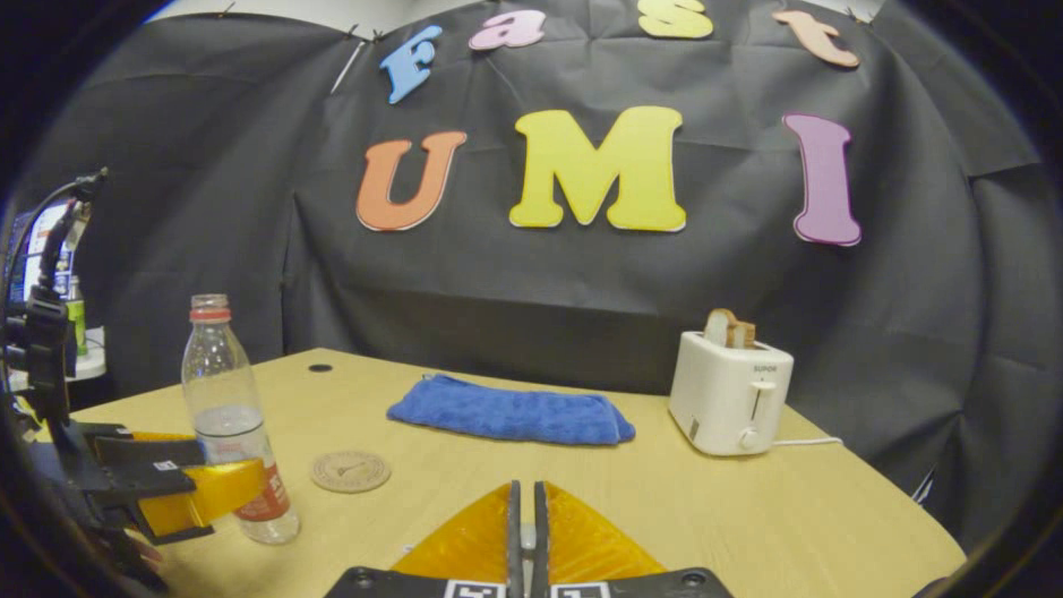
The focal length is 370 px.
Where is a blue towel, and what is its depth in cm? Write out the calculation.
Location: (446, 403)
Edges: (404, 398), (633, 427)
Span in the image = √((633 - 404)² + (427 - 398)²) = 231 px
Real span ≈ 35.4 cm
Distance from the camera = focal length · real span / span in the image = 370 · 35.4 / 231 = 56.7 cm
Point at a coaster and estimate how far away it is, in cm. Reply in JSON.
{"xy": [351, 471], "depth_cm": 35.7}
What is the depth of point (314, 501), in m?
0.293
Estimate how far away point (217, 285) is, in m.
0.891
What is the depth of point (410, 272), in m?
0.893
